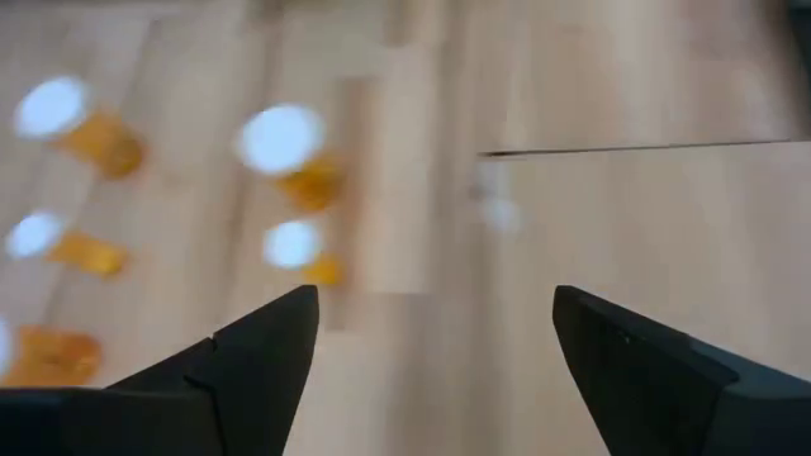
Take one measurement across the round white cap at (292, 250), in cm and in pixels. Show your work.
Real span ≈ 2.6 cm
Endpoints: (292, 222), (292, 269)
Span in pixels = 269 - 222 = 47 px
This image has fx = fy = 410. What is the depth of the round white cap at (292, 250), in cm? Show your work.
Distance from the camera = focal length · real span / span in pixels = 410 · 2.6 / 47 = 22.7 cm
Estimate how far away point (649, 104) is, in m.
0.291
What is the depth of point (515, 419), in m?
0.189
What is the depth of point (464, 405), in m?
0.236
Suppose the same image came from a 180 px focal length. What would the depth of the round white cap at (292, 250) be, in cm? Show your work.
Distance from the camera = focal length · real span / span in pixels = 180 · 2.6 / 47 = 10.0 cm
